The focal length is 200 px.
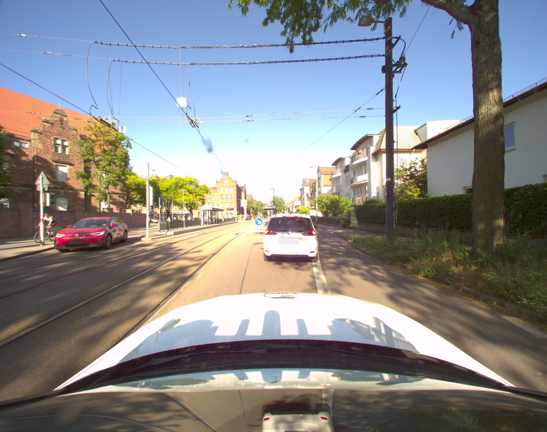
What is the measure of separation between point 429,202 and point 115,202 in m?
45.8

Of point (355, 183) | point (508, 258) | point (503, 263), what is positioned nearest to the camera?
point (503, 263)

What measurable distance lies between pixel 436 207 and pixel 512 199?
306 centimetres

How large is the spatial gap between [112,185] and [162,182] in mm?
19571

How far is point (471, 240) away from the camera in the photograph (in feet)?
15.8

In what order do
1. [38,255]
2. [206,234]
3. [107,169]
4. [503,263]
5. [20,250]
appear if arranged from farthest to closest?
1. [107,169]
2. [206,234]
3. [20,250]
4. [38,255]
5. [503,263]

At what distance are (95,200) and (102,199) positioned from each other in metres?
1.38

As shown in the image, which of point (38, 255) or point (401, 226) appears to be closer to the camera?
point (38, 255)

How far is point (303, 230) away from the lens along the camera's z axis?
6415mm

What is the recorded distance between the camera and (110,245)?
1056 cm

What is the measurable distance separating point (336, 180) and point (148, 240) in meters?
32.2

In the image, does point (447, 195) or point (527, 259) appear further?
point (447, 195)

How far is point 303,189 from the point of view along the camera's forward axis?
70.0 metres

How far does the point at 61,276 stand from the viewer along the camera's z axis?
560 cm

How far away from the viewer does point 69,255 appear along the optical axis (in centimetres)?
870

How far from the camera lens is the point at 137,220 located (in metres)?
31.6

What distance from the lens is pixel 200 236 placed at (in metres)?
16.2

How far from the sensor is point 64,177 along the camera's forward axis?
3103 centimetres

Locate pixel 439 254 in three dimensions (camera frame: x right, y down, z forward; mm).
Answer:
(4234, 1017, 5350)

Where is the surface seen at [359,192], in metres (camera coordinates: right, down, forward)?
(11.27, -3.00, 27.98)

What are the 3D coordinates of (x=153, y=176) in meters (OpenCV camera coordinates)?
(-42.37, -12.79, 69.96)

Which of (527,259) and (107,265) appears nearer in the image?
(527,259)

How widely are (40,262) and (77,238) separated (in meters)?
2.57
